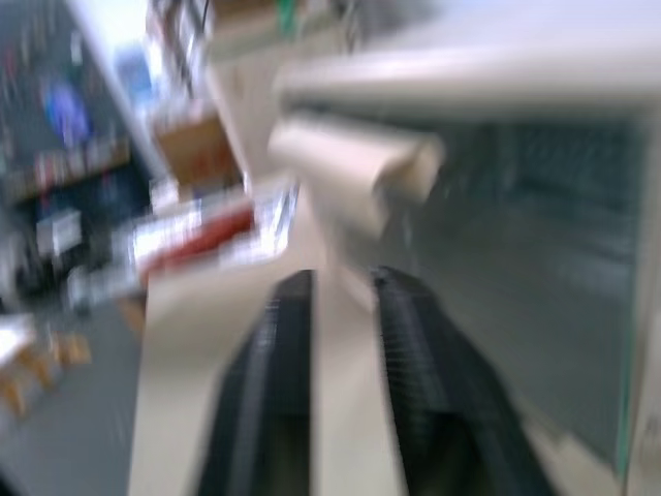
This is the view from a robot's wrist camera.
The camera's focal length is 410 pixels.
Compute the depth of the spot at pixel 273,350 in camera coordinates. Answer in a sentence.
The distance from the camera to the spot at pixel 273,350 is 0.067 m.

I want the one farther from the camera, the spot at pixel 403,364 or the spot at pixel 641,379. Answer in a sentence.
Between the spot at pixel 403,364 and the spot at pixel 641,379, the object deeper in the scene is the spot at pixel 641,379.

Length of the straight line joining the spot at pixel 288,301 and the spot at pixel 273,350? Answer in a sentence.
In the real scene, the spot at pixel 288,301 and the spot at pixel 273,350 are separated by 0.013 m, point to point.

